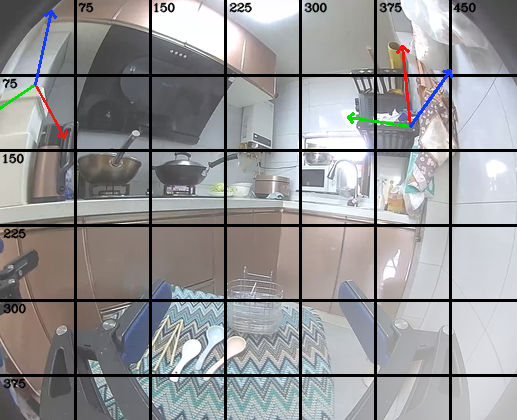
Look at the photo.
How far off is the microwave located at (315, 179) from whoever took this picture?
1.720 m.

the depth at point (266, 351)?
0.415 m.

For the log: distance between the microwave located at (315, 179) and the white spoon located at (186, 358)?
1.695 m.

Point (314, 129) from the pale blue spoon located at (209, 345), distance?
1.908 m.

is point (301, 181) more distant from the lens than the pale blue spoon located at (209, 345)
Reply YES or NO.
YES.

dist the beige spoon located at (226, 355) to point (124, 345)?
0.413 m.

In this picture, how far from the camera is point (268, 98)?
1.400 m.

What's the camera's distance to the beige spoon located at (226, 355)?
0.384 m.

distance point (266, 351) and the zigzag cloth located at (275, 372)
0.075 m.

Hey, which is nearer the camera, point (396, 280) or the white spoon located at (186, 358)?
The white spoon located at (186, 358).

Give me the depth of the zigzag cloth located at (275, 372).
0.343 m.

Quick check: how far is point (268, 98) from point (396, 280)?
1.620 m.

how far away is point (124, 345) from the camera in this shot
0.057 m.

